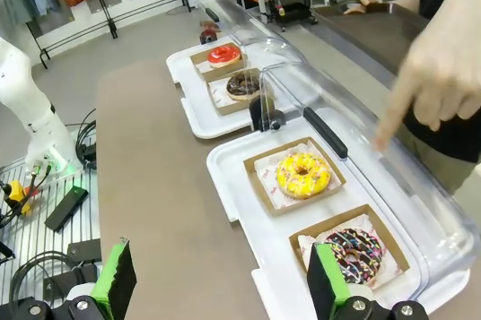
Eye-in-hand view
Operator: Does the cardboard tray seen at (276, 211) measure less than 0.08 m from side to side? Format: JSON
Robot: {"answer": false}
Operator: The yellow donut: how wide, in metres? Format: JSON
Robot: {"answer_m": 0.094}
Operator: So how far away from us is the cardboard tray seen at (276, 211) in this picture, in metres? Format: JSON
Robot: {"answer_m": 0.527}
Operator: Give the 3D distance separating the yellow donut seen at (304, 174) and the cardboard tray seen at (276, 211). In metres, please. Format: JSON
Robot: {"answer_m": 0.096}
